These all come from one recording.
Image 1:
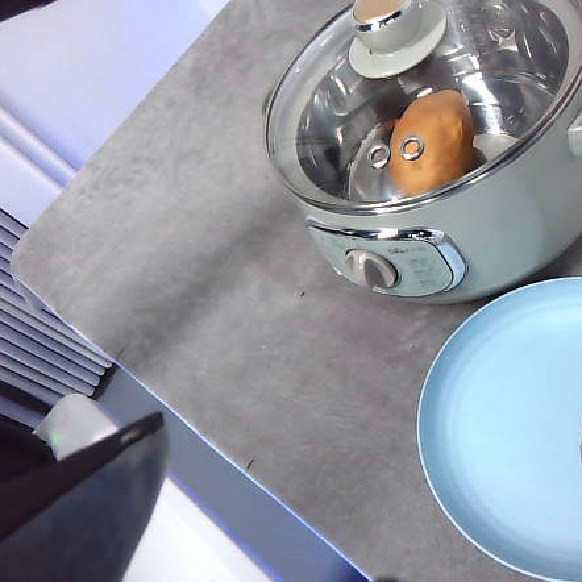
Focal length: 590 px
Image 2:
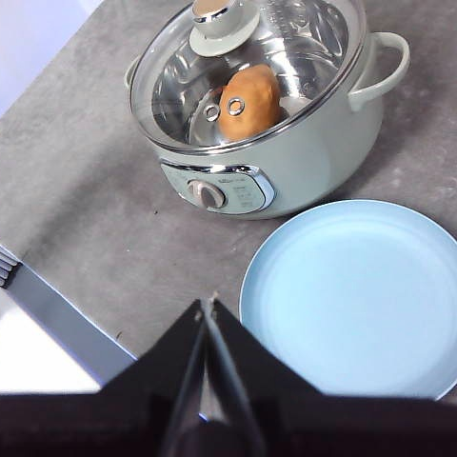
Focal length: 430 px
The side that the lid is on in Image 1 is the right.
